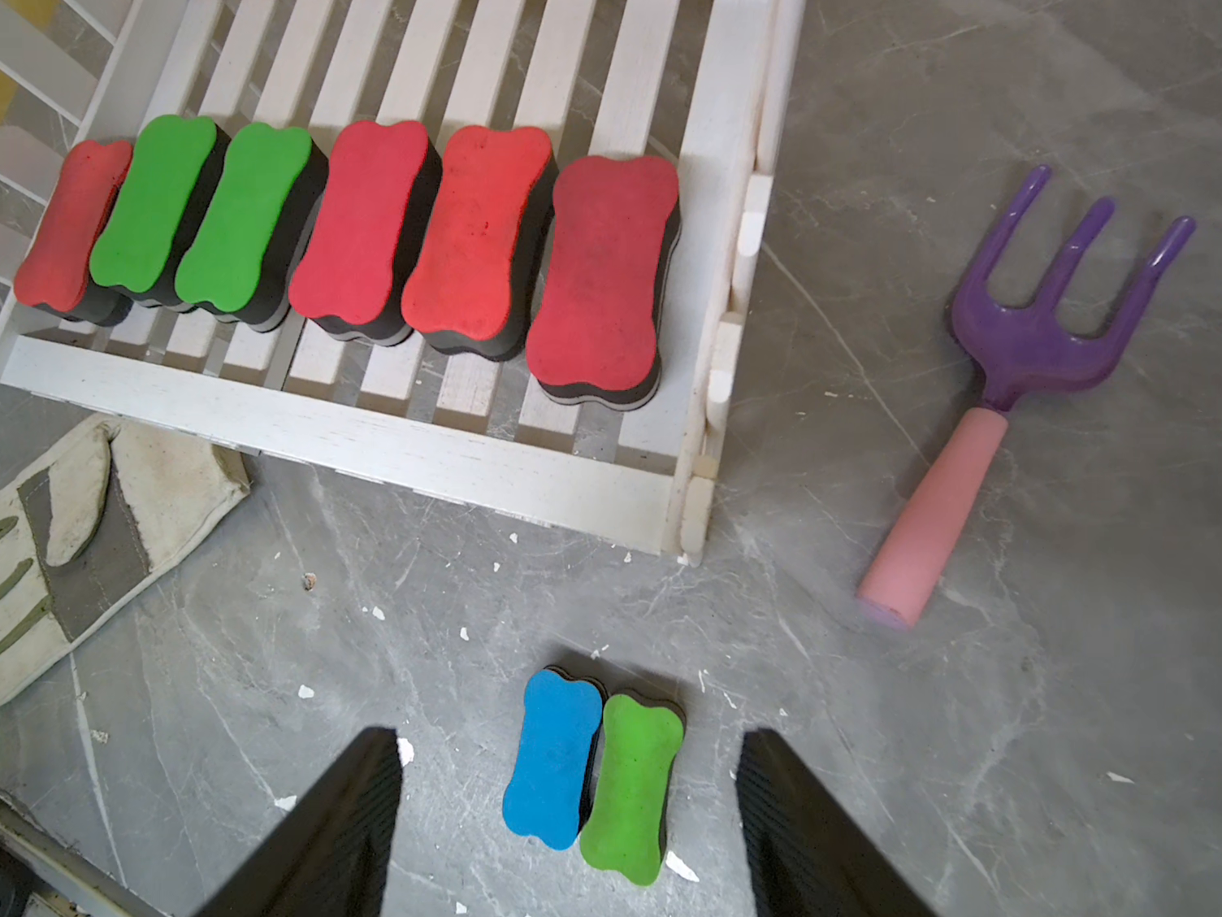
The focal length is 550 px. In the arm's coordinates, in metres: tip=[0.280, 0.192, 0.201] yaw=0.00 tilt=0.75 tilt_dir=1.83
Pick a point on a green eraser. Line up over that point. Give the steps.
Green eraser: pixel (642, 732)
Where the gripper would land: (651, 656)
Offset right in the image ~ -0.004 m
Offset up in the image ~ -0.029 m
Image right, in the arm's axes = (cos(yaw), sin(yaw)) = (cos(0.00), sin(0.00)) = (1.000, 0.000)
Image up, in the arm's axes = (-sin(yaw), cos(yaw)) = (0.000, 1.000)
Move = offset right * image right + offset up * image up = -0.004 * (1.000, 0.000) + (-0.029) * (0.000, 1.000) = (-0.004, -0.029) m
Goal = tip + move = (0.280, 0.192) + (-0.004, -0.029) = (0.276, 0.163) m
Distance to move = sqrt((-0.004)**2 + (-0.029)**2) = 0.029 m
Lined up to begin with (within 0.02 m)? 0.029 >= 0.02, so no
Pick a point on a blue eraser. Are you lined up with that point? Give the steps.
Blue eraser: pixel (544, 796)
Where the gripper would land: (651, 656)
Offset right in the image ~ -0.051 m
Offset up in the image ~ -0.059 m
Image right, in the arm's axes = (cos(yaw), sin(yaw)) = (cos(0.00), sin(0.00)) = (1.000, 0.000)
Image up, in the arm's axes = (-sin(yaw), cos(yaw)) = (0.000, 1.000)
Move = offset right * image right + offset up * image up = -0.051 * (1.000, 0.000) + (-0.059) * (0.000, 1.000) = (-0.051, -0.059) m
Goal = tip + move = (0.280, 0.192) + (-0.051, -0.059) = (0.229, 0.133) m
Distance to move = sqrt((-0.051)**2 + (-0.059)**2) = 0.078 m
Lined up (within 0.02 m)? 0.078 >= 0.02, so no
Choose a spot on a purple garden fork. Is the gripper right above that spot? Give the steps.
Purple garden fork: pixel (1026, 355)
Where the gripper would land: (651, 656)
Offset right in the image ~ 0.182 m
Offset up in the image ~ 0.132 m
Image right, in the arm's axes = (cos(yaw), sin(yaw)) = (cos(0.00), sin(0.00)) = (1.000, 0.000)
Image up, in the arm's axes = (-sin(yaw), cos(yaw)) = (0.000, 1.000)
Move = offset right * image right + offset up * image up = 0.182 * (1.000, 0.000) + 0.132 * (0.000, 1.000) = (0.182, 0.132) m
Goal = tip + move = (0.280, 0.192) + (0.182, 0.132) = (0.462, 0.324) m
Distance to move = sqrt(0.182**2 + 0.132**2) = 0.225 m
Lined up (within 0.02 m)? 0.225 >= 0.02, so no
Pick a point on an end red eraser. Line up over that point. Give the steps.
End red eraser: pixel (593, 355)
Where the gripper would land: (651, 656)
Offset right in the image ~ -0.001 m
Offset up in the image ~ 0.089 m
Image right, in the arm's axes = (cos(yaw), sin(yaw)) = (cos(0.00), sin(0.00)) = (1.000, 0.000)
Image up, in the arm's axes = (-sin(yaw), cos(yaw)) = (0.000, 1.000)
Move = offset right * image right + offset up * image up = -0.001 * (1.000, 0.000) + 0.089 * (0.000, 1.000) = (-0.001, 0.089) m
Goal = tip + move = (0.280, 0.192) + (-0.001, 0.089) = (0.279, 0.281) m
Distance to move = sqrt((-0.001)**2 + 0.089**2) = 0.089 m
Lined up to begin with (within 0.02 m)? 0.089 >= 0.02, so no
